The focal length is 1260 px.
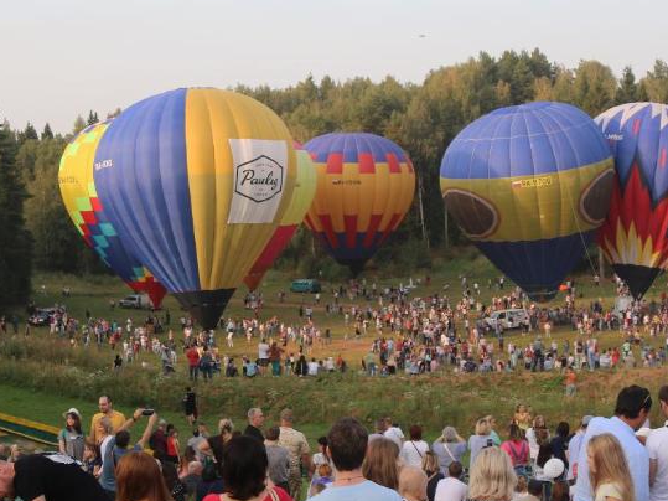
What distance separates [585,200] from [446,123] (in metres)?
37.7

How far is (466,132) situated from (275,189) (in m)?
9.79

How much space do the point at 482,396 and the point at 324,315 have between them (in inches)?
1037

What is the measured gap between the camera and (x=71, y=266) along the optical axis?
7283 centimetres

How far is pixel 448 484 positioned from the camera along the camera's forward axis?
7.13m

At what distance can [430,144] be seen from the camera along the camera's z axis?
75057mm

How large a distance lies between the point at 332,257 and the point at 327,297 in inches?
206

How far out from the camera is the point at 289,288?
60920 mm

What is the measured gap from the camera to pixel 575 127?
40.3 metres

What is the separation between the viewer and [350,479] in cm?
493

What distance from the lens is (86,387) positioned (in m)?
23.9

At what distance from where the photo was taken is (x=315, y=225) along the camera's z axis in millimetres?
57364

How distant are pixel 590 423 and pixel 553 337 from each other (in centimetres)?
3150

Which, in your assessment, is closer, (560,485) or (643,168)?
(560,485)

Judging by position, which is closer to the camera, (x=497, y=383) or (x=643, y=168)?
(x=497, y=383)

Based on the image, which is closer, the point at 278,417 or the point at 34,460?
the point at 34,460

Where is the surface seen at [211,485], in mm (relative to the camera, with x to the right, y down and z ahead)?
(-1038, 1983, 10718)

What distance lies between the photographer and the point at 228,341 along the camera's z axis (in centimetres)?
3713

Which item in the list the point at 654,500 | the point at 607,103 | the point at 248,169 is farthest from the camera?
the point at 607,103

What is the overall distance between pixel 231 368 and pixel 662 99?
5463cm

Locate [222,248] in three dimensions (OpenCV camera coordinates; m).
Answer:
(-3.03, -0.05, 34.22)

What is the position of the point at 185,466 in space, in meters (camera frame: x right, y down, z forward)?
(-1.35, 1.97, 11.53)

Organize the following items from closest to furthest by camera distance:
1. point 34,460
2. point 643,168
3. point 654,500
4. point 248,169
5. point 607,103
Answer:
1. point 34,460
2. point 654,500
3. point 248,169
4. point 643,168
5. point 607,103
